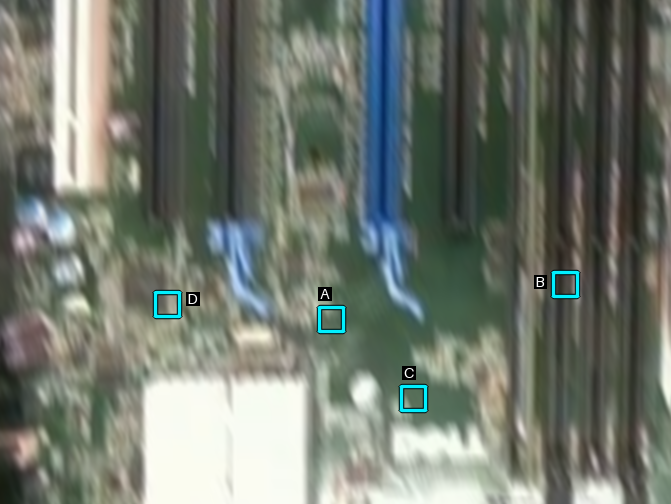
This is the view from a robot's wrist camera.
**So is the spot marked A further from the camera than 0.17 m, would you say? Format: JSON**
{"estimate": true}

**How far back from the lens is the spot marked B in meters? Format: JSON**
{"estimate_m": 0.268}

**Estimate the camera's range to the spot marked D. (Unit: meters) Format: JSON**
{"estimate_m": 0.287}

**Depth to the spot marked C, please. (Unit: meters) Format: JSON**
{"estimate_m": 0.278}

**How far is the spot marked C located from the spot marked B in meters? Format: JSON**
{"estimate_m": 0.054}

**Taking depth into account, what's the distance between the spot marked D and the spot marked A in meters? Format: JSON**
{"estimate_m": 0.046}

